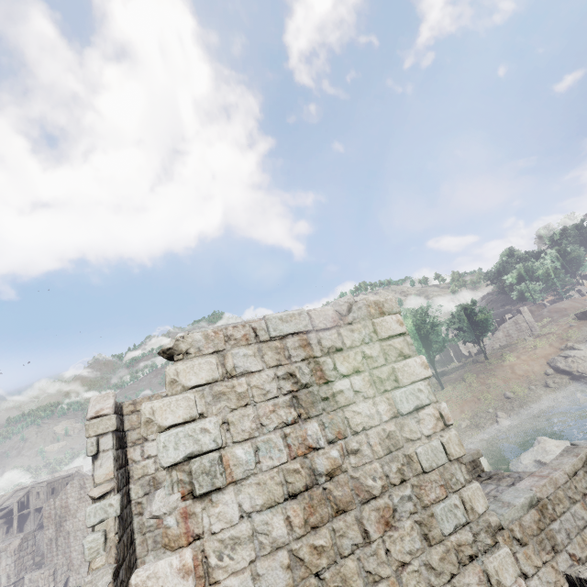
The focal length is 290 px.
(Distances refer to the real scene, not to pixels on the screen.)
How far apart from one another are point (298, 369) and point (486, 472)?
29.8 feet

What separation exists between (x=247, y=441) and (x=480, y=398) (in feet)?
141

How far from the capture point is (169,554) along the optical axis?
126 inches

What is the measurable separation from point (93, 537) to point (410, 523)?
18.6 feet

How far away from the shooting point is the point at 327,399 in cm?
450

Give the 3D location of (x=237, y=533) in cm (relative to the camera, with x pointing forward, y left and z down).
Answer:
(346, 66, 283)

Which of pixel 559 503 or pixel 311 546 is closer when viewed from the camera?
pixel 311 546

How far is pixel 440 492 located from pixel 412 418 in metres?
1.08

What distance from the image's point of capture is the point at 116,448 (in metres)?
6.70

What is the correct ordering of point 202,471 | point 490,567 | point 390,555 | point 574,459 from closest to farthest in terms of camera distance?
point 202,471, point 390,555, point 490,567, point 574,459

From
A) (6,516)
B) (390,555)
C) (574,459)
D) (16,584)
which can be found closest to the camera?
(390,555)

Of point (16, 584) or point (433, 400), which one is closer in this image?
point (433, 400)

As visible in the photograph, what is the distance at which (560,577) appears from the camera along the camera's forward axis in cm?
570

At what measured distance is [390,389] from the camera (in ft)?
16.1

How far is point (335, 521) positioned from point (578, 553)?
6.21m

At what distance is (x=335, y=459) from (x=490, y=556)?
275 centimetres

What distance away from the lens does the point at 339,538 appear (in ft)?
12.4

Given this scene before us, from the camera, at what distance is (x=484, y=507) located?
454 cm

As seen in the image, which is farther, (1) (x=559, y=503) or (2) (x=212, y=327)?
(1) (x=559, y=503)

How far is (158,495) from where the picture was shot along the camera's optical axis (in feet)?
11.2

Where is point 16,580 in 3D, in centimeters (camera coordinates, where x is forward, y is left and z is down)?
(3009, 2845, 2939)

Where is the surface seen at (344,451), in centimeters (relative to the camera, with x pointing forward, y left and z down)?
(425, -74, 229)

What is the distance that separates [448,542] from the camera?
420 centimetres
